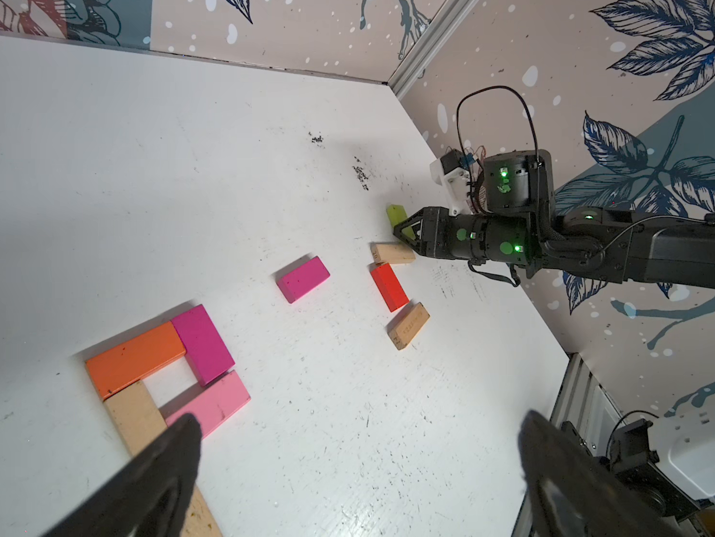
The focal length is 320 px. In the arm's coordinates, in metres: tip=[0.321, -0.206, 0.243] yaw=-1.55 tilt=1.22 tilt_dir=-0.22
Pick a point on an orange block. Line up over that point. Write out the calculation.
Orange block: at (127, 363)
Going straight down, the gripper lands at: (189, 484)
Offset right in the image ≈ -0.069 m
Offset up in the image ≈ 0.067 m
Image right, in the arm's axes = (cos(yaw), sin(yaw)) = (cos(-1.55), sin(-1.55)) = (0.021, -1.000)
Image up, in the arm's axes = (-sin(yaw), cos(yaw)) = (1.000, 0.021)
Move = offset right × image right + offset up × image up = -0.069 × (0.021, -1.000) + 0.067 × (1.000, 0.021) = (0.066, 0.070) m
Goal = tip + move = (0.321, -0.206) + (0.066, 0.070) = (0.387, -0.136) m
Length of the move = √(0.066² + 0.070²) = 0.096 m
Lined up to begin with (within 0.02 m)? 0.096 ≥ 0.02, so no
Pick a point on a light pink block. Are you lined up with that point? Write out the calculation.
Light pink block: at (217, 403)
Going straight down, the gripper lands at: (189, 484)
Offset right in the image ≈ 0.002 m
Offset up in the image ≈ 0.051 m
Image right, in the arm's axes = (cos(yaw), sin(yaw)) = (cos(-1.55), sin(-1.55)) = (0.021, -1.000)
Image up, in the arm's axes = (-sin(yaw), cos(yaw)) = (1.000, 0.021)
Move = offset right × image right + offset up × image up = 0.002 × (0.021, -1.000) + 0.051 × (1.000, 0.021) = (0.051, -0.001) m
Goal = tip + move = (0.321, -0.206) + (0.051, -0.001) = (0.372, -0.207) m
Length of the move = √(0.051² + (-0.001)²) = 0.051 m
Lined up (within 0.02 m)? 0.051 ≥ 0.02, so no
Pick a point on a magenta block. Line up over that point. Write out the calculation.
Magenta block: at (310, 275)
Going straight down, the gripper lands at: (189, 484)
Offset right in the image ≈ 0.071 m
Offset up in the image ≈ 0.191 m
Image right, in the arm's axes = (cos(yaw), sin(yaw)) = (cos(-1.55), sin(-1.55)) = (0.021, -1.000)
Image up, in the arm's axes = (-sin(yaw), cos(yaw)) = (1.000, 0.021)
Move = offset right × image right + offset up × image up = 0.071 × (0.021, -1.000) + 0.191 × (1.000, 0.021) = (0.192, -0.067) m
Goal = tip + move = (0.321, -0.206) + (0.192, -0.067) = (0.513, -0.273) m
Length of the move = √(0.192² + (-0.067)²) = 0.203 m
Lined up to begin with (within 0.02 m)? 0.203 ≥ 0.02, so no
